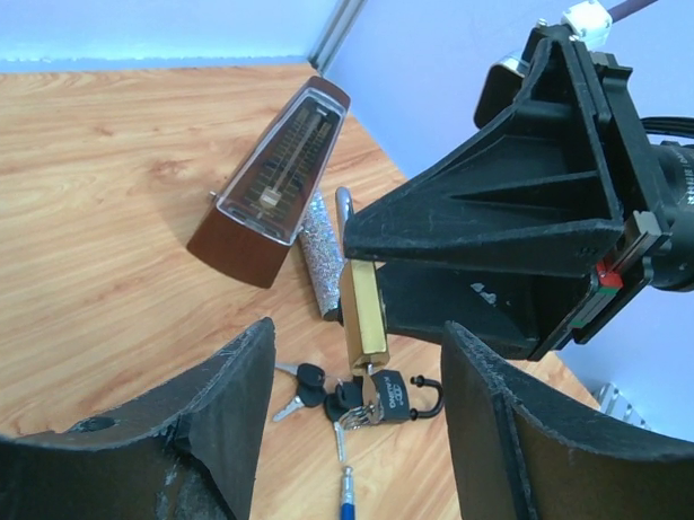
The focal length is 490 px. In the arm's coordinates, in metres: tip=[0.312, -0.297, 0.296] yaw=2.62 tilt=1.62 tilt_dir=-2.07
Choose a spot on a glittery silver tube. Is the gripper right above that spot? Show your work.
Glittery silver tube: at (318, 237)
Spot straight below the gripper: (357, 332)
Gap right in the image ≈ 0.084 m (measured parallel to the ground, though from here the point appears left of the landing spot)
Gap up in the image ≈ 0.304 m
Image right, in the arm's axes = (cos(yaw), sin(yaw)) = (cos(2.62), sin(2.62)) = (-0.867, 0.498)
Image up, in the arm's axes = (-sin(yaw), cos(yaw)) = (-0.498, -0.867)
Move = gap right × image right + gap up × image up = 0.084 × (-0.867, 0.498) + 0.304 × (-0.498, -0.867) = (-0.224, -0.222) m
Goal = tip + move = (0.312, -0.297) + (-0.224, -0.222) = (0.088, -0.519) m
Distance to move = √((-0.224)² + (-0.222)²) = 0.315 m
Lined up (within 0.02 m)? 0.315 ≥ 0.02, so no
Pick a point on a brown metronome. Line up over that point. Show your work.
Brown metronome: at (245, 236)
Spot straight below the gripper: (357, 332)
Gap right in the image ≈ 0.002 m
Gap up in the image ≈ 0.245 m
Image right, in the arm's axes = (cos(yaw), sin(yaw)) = (cos(2.62), sin(2.62)) = (-0.867, 0.498)
Image up, in the arm's axes = (-sin(yaw), cos(yaw)) = (-0.498, -0.867)
Move = gap right × image right + gap up × image up = 0.002 × (-0.867, 0.498) + 0.245 × (-0.498, -0.867) = (-0.124, -0.211) m
Goal = tip + move = (0.312, -0.297) + (-0.124, -0.211) = (0.188, -0.508) m
Distance to move = √((-0.124)² + (-0.211)²) = 0.245 m
Lined up before moving (within 0.02 m)? 0.245 ≥ 0.02, so no
